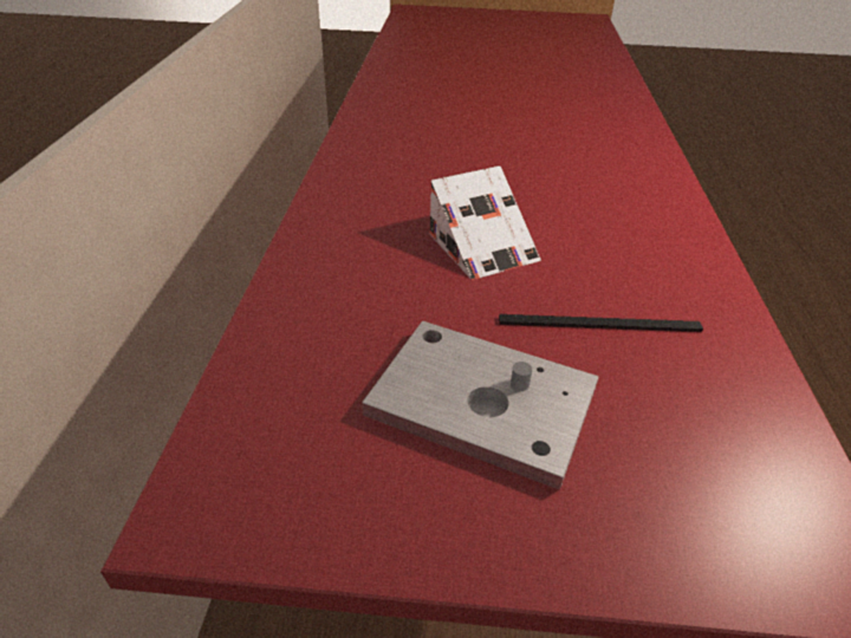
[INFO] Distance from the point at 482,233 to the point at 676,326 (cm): 25.7 cm
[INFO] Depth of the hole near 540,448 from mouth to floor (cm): 1.5 cm
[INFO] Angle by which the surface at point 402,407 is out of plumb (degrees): 90 degrees
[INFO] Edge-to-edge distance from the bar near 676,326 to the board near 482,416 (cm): 5.2 cm
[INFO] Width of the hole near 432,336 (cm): 2.1 cm
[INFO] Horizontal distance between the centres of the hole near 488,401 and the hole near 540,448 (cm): 6.9 cm
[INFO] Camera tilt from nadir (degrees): 50 degrees
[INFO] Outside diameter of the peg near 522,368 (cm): 1.9 cm
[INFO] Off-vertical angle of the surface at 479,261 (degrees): 55 degrees
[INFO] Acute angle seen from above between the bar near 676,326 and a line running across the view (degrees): 2 degrees
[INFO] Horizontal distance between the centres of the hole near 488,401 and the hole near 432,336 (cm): 10.5 cm
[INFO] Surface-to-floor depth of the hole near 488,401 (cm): 1.6 cm
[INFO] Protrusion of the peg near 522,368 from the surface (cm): 2.1 cm
